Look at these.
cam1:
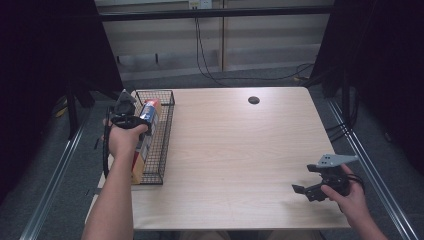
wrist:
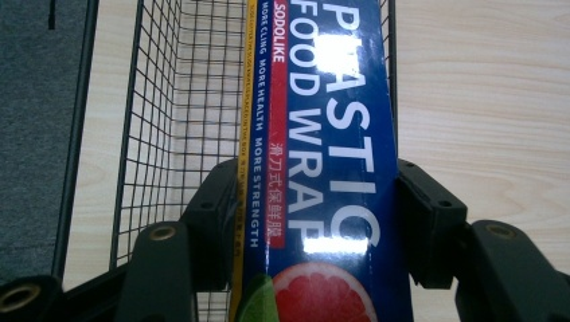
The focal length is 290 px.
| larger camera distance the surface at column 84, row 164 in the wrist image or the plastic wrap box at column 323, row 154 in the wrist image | The surface at column 84, row 164 in the wrist image. |
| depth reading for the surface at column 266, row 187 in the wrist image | 7.5 cm. |
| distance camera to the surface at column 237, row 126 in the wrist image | 23.6 cm. |
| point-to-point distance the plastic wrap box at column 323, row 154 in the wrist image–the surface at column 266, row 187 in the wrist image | 1.8 cm. |
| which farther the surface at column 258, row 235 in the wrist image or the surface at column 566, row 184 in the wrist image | The surface at column 566, row 184 in the wrist image. |
